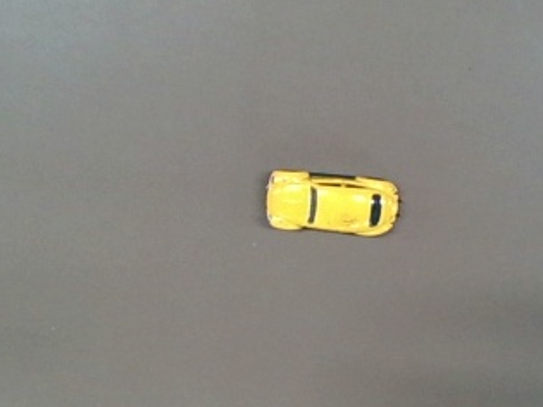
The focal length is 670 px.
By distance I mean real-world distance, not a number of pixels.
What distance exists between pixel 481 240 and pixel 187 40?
29.2 cm

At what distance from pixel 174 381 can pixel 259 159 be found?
213 mm

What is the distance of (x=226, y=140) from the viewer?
0.555 m

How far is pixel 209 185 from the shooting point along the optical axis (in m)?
0.561

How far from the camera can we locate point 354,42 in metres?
0.536

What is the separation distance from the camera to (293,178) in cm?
52.9

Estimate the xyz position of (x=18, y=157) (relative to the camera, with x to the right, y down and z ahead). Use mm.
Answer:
(-213, -38, 569)

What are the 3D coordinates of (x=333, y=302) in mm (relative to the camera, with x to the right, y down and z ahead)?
(54, 86, 569)

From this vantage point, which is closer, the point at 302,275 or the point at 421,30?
the point at 421,30

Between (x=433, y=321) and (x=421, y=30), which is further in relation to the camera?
(x=433, y=321)

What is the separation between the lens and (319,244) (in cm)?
56.3

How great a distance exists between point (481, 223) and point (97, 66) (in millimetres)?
341

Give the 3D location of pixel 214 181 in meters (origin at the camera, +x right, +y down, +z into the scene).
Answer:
(-0.047, -0.017, 0.561)

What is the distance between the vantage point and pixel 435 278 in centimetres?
56.0

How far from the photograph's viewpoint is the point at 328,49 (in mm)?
538

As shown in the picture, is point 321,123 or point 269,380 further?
point 269,380

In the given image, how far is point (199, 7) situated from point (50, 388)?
1.174 ft

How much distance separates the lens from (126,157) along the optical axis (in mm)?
563

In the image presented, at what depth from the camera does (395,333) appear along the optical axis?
0.569m

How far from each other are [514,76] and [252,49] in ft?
0.687

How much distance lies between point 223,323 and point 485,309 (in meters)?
0.226
